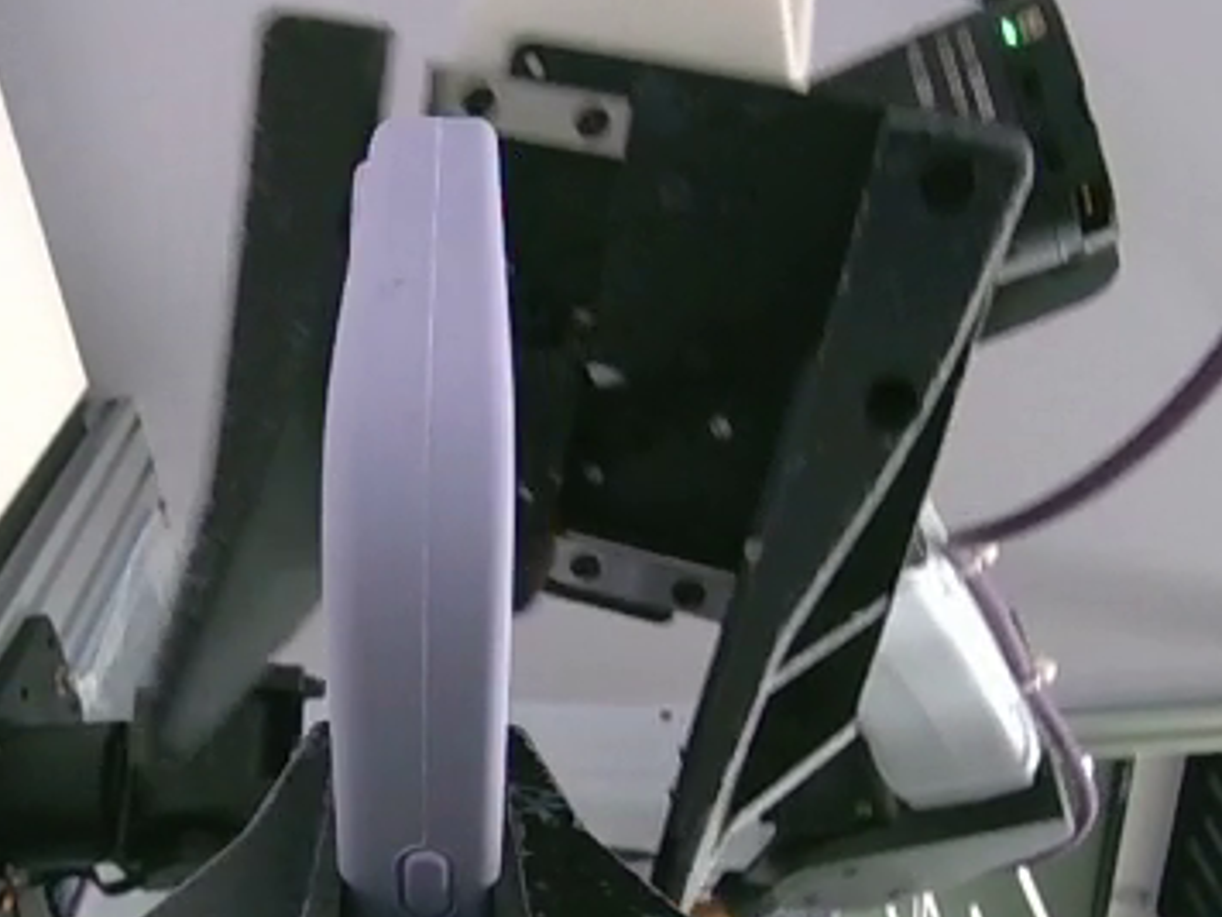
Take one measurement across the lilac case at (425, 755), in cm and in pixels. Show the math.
Real span ≈ 1.2 cm
Endpoints: (334, 755), (502, 755)
Span in pixels = 502 − 334 = 168 px
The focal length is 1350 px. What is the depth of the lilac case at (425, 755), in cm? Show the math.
Distance = focal length × real span / span in pixels = 1350 × 1.2 / 168 = 9.6 cm
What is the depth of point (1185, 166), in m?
0.70
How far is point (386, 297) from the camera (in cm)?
9.5
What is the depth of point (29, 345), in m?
0.68
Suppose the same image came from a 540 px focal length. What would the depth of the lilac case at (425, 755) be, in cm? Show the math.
Distance = focal length × real span / span in pixels = 540 × 1.2 / 168 = 3.9 cm
